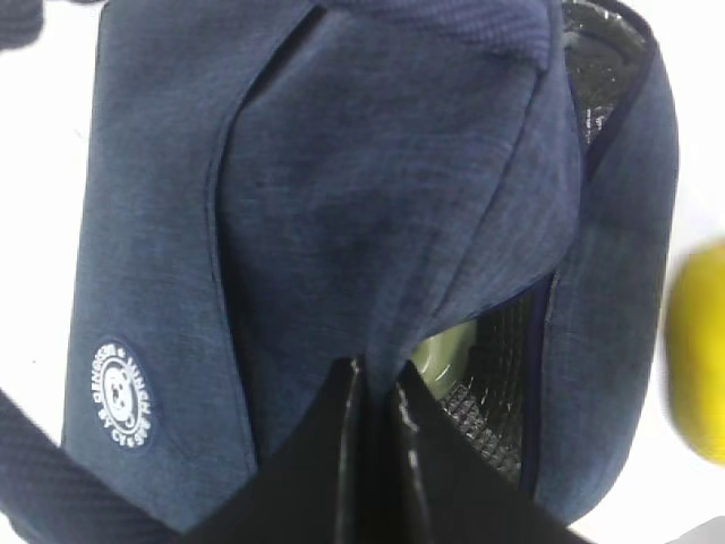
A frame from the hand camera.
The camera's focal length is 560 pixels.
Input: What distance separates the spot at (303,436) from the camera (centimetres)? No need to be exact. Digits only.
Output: 9
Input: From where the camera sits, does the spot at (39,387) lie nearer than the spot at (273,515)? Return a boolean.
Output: False
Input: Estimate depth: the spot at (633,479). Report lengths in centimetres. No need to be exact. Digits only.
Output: 43
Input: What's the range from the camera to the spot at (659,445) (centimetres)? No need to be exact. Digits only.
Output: 44
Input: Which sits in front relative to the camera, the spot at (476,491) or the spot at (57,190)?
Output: spot at (476,491)
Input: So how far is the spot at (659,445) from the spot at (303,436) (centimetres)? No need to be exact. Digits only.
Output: 45
